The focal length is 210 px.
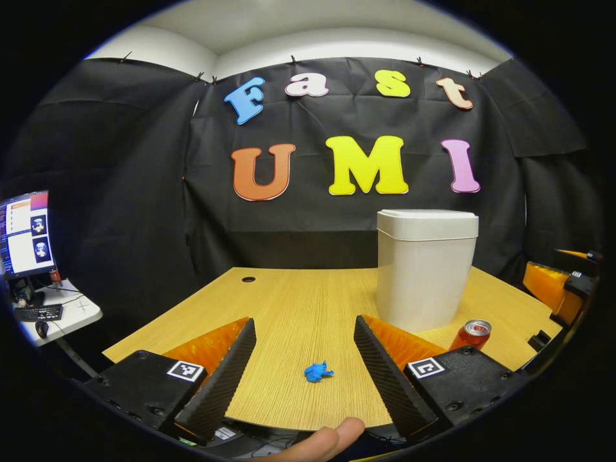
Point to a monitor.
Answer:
[24,232]

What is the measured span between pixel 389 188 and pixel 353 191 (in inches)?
6.19

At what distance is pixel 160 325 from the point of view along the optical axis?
0.34 meters

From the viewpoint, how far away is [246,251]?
33.02 inches

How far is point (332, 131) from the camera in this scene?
0.81 m

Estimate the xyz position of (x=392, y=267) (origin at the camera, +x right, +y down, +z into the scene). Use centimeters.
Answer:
(15.5, 7.6, 34.7)

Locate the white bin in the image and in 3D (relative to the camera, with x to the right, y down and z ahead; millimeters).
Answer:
(425, 269), at (204, 75, 309)

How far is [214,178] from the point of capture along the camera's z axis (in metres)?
0.83

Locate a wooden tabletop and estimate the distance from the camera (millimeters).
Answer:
(296, 308), 493 millimeters

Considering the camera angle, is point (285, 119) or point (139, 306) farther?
point (285, 119)

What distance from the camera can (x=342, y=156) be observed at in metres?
0.81

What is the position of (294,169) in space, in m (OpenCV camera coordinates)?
(-0.055, -0.296, 0.825)

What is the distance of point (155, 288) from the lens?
2.101 feet

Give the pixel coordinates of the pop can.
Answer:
(471, 334)

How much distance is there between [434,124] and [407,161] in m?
0.32

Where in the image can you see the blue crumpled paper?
(318, 371)

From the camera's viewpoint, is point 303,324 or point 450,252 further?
point 303,324

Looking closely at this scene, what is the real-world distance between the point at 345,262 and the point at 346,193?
0.32m

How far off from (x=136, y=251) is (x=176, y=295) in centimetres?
29.1

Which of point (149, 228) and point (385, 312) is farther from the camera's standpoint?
point (149, 228)

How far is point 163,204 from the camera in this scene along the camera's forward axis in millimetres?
720

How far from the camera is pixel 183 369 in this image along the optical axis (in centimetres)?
5.8
